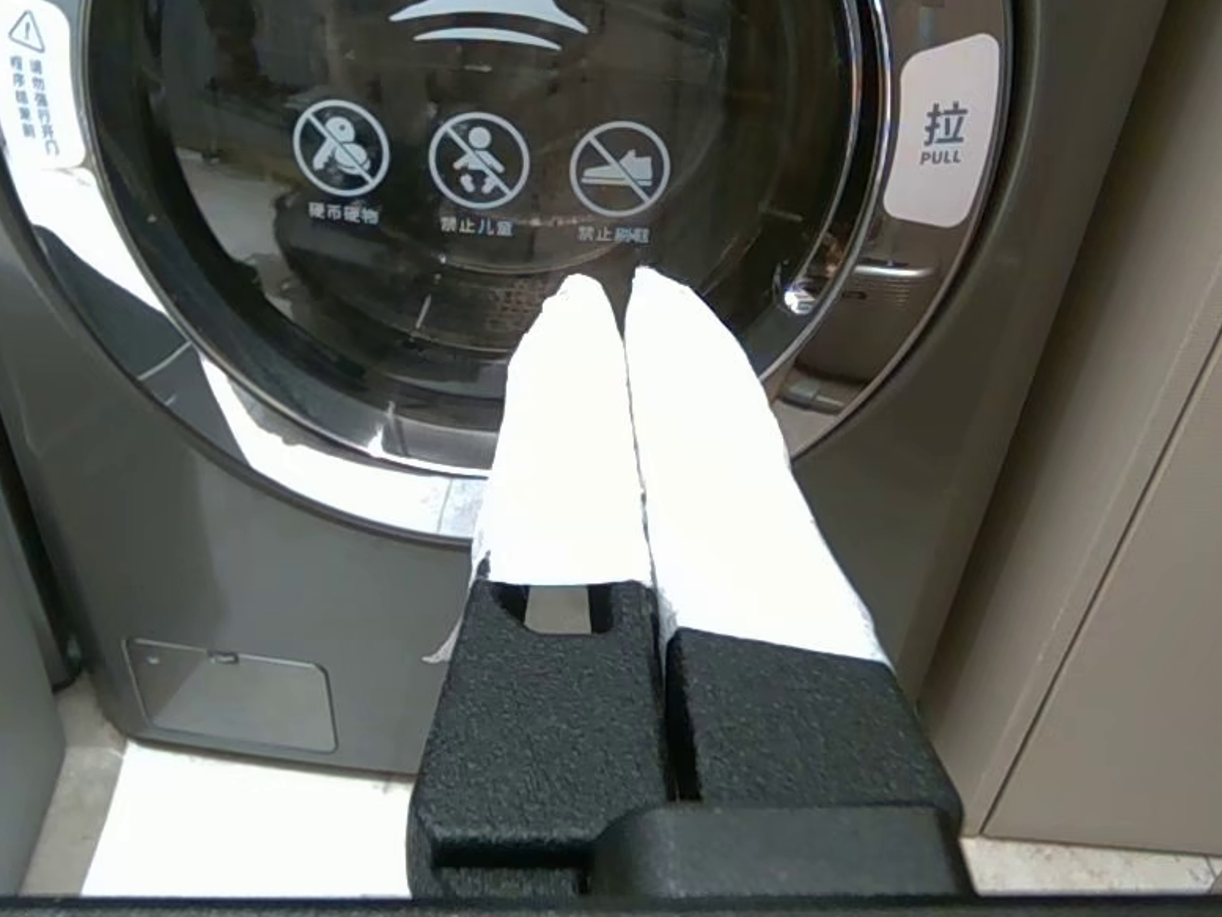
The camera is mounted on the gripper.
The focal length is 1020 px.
How wide is the white pull label @ (947, 104), for grasping purposes? In centimeters, please. 5.1 cm.
Sanity check: how long is the white pull label @ (947, 104) really? In centimeters, please. 9.3 cm.
